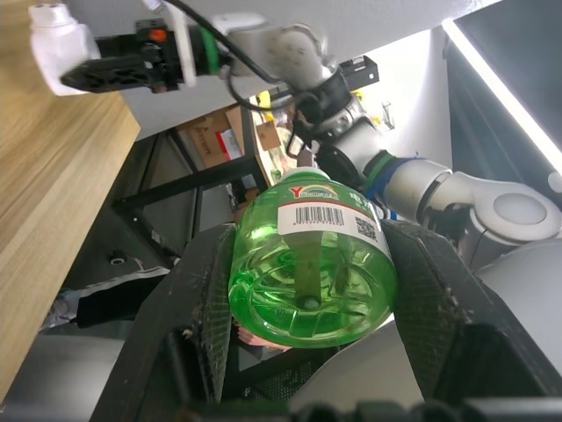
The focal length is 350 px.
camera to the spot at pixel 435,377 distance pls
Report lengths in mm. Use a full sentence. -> The z-distance from the camera to the spot at pixel 435,377 is 67 millimeters.
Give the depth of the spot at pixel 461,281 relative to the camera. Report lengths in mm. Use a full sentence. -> From where the picture was taken, the spot at pixel 461,281 is about 65 millimeters away.
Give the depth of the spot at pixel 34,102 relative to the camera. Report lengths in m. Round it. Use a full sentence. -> The spot at pixel 34,102 lies at roughly 0.34 meters from the camera.
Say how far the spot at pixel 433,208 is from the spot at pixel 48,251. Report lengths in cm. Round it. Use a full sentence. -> As the crow flies, the spot at pixel 433,208 to the spot at pixel 48,251 is 34 centimeters.
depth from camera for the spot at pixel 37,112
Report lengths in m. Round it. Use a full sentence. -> The distance between the lens and the spot at pixel 37,112 is 0.34 meters.
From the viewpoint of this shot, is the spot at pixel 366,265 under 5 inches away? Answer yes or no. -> yes
